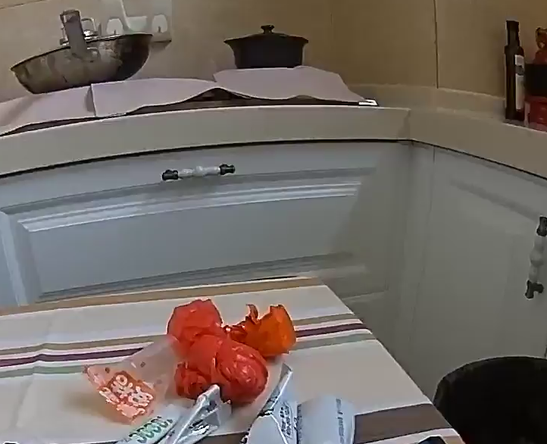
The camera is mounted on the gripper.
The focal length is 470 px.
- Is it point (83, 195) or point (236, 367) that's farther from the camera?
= point (83, 195)
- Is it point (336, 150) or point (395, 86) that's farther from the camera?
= point (395, 86)
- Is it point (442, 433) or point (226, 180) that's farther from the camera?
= point (226, 180)
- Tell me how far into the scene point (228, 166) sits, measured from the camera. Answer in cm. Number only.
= 76.5
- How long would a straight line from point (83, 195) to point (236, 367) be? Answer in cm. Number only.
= 53.0
